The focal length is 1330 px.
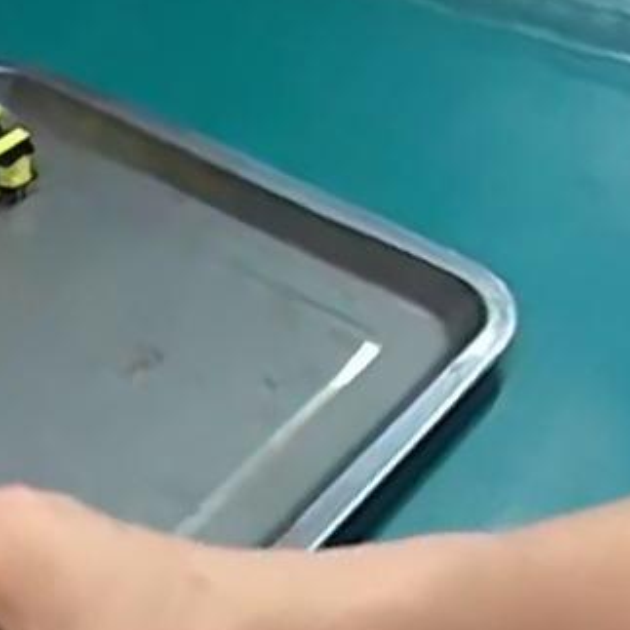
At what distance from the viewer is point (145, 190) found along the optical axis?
0.562 metres

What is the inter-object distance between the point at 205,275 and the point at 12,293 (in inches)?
3.02

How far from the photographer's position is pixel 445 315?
516 mm

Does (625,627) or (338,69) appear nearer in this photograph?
(625,627)

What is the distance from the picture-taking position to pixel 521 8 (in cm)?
70.6

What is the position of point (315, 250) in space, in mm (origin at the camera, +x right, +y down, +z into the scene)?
(0, -26, 538)

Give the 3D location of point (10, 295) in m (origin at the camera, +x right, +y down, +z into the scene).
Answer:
(-0.119, -0.008, 0.511)

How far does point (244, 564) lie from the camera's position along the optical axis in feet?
0.903

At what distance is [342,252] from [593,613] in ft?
0.813

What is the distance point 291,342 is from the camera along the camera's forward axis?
0.501 metres

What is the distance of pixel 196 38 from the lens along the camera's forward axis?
0.769m

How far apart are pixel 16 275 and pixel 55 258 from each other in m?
0.020

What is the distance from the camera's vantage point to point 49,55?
79.6 centimetres

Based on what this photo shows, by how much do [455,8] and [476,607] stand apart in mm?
475

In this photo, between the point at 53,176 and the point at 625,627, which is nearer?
the point at 625,627

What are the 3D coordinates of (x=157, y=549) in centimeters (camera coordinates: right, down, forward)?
(-3.2, 4.8, 27.1)

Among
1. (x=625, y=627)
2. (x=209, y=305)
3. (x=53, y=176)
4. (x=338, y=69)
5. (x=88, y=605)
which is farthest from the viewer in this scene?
(x=338, y=69)

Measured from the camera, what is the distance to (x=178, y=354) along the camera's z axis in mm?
489

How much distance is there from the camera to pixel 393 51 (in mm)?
730

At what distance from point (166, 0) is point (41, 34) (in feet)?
0.271

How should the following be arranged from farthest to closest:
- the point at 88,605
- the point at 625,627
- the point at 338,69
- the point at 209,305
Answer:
the point at 338,69 > the point at 209,305 > the point at 625,627 > the point at 88,605

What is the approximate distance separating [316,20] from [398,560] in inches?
19.51

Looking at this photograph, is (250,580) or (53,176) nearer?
(250,580)
